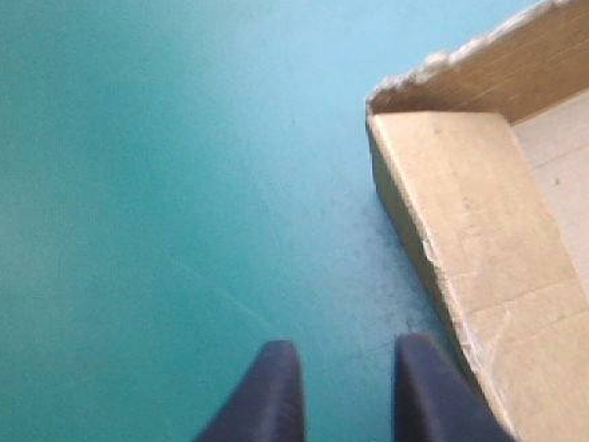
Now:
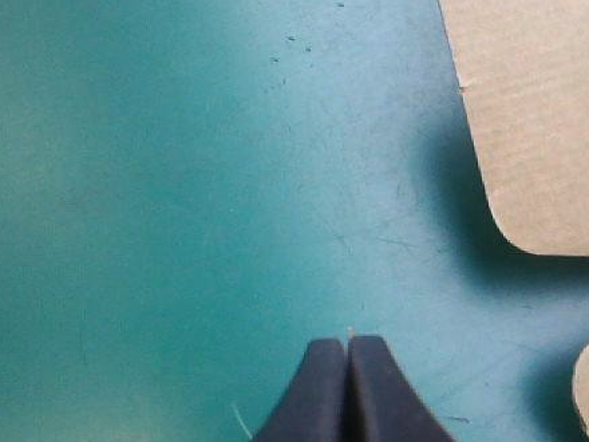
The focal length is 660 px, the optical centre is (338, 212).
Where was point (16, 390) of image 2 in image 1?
out of view
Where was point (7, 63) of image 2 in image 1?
out of view
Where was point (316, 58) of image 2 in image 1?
out of view
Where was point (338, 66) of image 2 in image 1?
out of view
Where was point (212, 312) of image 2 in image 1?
out of view
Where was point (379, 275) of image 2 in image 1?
out of view
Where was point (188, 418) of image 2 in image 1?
out of view
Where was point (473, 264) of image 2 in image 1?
out of view
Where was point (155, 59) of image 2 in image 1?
out of view
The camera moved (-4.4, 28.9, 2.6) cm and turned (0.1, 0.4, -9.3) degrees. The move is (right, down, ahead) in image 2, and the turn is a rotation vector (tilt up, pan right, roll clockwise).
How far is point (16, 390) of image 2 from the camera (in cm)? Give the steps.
In image 1: out of view, so can't triangulate
Estimated depth ≈ 28.1 cm
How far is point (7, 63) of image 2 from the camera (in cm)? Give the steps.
In image 1: out of view, so can't triangulate
Estimated depth ≈ 32.7 cm
